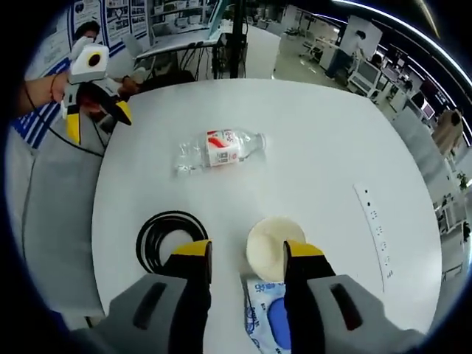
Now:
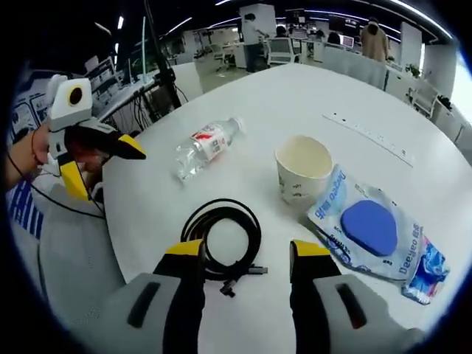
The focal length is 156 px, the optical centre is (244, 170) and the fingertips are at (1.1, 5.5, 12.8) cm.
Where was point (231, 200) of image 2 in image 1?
[198, 222]
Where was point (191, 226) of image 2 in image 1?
[154, 221]
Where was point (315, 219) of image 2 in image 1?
[252, 290]
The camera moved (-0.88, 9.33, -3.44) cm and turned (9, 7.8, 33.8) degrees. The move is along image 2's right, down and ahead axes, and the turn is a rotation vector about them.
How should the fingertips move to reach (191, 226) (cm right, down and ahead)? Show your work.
In image 1: (154, 221)
Lens distortion: too large to triangulate
Depth ≈ 20.8 cm
Right of the camera ≈ -7.7 cm
Down from the camera ≈ 8.0 cm
From the fingertips = (right, down, depth) - fingertips = (-7.7, 8.0, 20.8) - (1.1, 5.5, 12.8) = (-8.8, 2.5, 8.0) cm
If I closed now, would that point be between the fingertips? no
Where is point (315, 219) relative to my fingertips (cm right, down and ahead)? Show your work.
In image 1: (252, 290)
Lens distortion: too large to triangulate
Depth ≈ 18.2 cm
Right of the camera ≈ 9.3 cm
Down from the camera ≈ 6.3 cm
From the fingertips = (right, down, depth) - fingertips = (9.3, 6.3, 18.2) - (1.1, 5.5, 12.8) = (8.2, 0.8, 5.4) cm
If I closed now, would that point be between the fingertips? no
